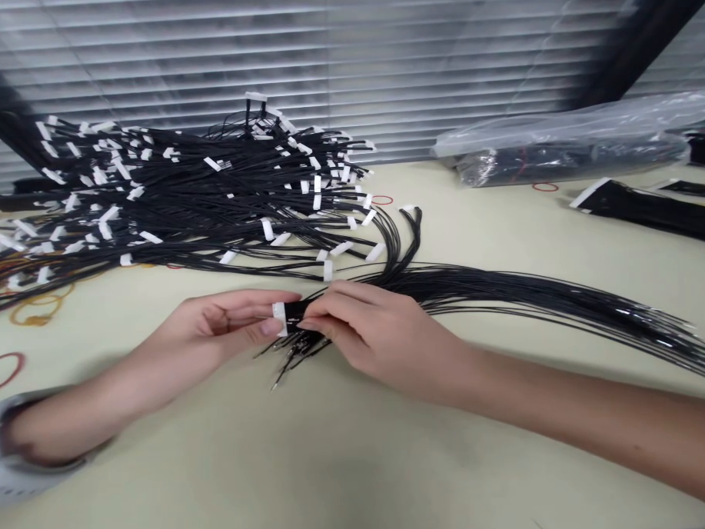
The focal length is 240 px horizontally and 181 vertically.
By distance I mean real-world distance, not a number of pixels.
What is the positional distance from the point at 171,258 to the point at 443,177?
0.468 metres

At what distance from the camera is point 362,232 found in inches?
12.51

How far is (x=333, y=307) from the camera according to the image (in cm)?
15.2

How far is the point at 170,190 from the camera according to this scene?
301mm

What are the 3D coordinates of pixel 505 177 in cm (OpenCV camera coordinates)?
(22.7, -17.5, 41.2)

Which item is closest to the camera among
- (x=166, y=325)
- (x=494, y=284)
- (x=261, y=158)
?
(x=166, y=325)

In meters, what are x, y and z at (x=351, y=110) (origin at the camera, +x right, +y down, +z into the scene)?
(-0.006, -0.420, 0.503)

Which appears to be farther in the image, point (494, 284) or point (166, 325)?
point (494, 284)

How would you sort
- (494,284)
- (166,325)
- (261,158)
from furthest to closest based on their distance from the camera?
(261,158), (494,284), (166,325)

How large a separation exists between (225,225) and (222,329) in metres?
0.198

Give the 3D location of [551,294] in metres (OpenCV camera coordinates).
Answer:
(0.172, 0.035, 0.246)

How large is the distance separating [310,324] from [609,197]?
1.438 feet

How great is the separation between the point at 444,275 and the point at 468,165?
1.080ft

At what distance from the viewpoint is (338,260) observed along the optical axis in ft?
0.905

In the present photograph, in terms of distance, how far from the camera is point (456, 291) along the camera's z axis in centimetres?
24.1

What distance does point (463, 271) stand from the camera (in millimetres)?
262

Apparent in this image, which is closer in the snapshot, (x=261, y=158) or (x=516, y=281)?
(x=516, y=281)

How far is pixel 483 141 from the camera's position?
40.9 centimetres

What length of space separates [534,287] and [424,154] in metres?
0.441

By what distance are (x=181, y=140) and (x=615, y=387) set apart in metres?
0.564

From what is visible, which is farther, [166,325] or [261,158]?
[261,158]

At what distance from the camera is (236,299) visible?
0.159 meters

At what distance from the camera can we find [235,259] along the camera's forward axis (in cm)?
25.9
